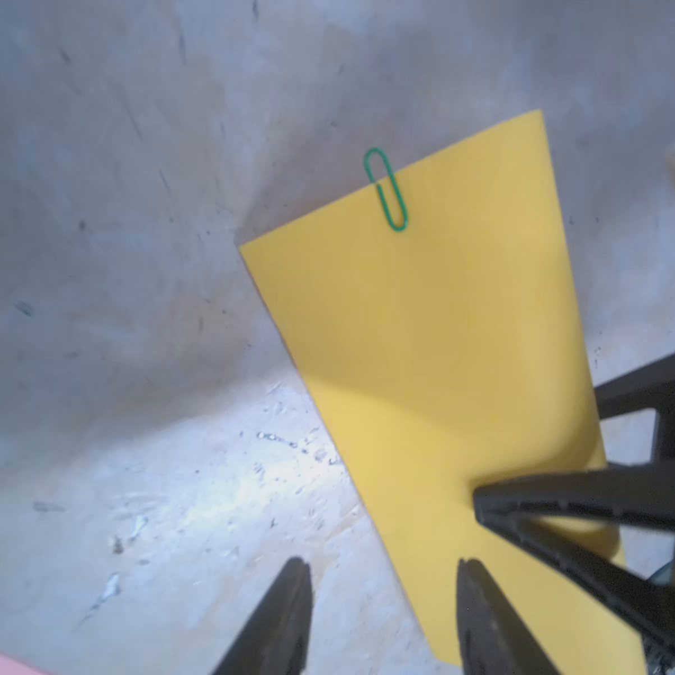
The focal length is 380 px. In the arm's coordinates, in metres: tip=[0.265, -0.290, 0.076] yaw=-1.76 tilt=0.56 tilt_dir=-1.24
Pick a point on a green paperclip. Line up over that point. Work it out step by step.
Green paperclip: pixel (372, 151)
Spot straight below the gripper: (300, 468)
Error right in the picture ≈ 0.029 m
Error up in the picture ≈ 0.108 m
Picture right, in the arm's axes = (cos(yaw), sin(yaw)) = (cos(-1.76), sin(-1.76)) = (-0.188, -0.982)
Picture up, in the arm's axes = (-sin(yaw), cos(yaw)) = (0.982, -0.188)
Move = error right * picture right + error up * picture up = 0.029 * (-0.188, -0.982) + 0.108 * (0.982, -0.188) = (0.101, -0.049) m
New position = tip + move = (0.265, -0.290) + (0.101, -0.049) = (0.366, -0.339) m
Length of the move = sqrt(0.101^2 + (-0.049)^2) = 0.112 m
Lined up to begin with (within 0.02 m)? 0.112 >= 0.02, so no
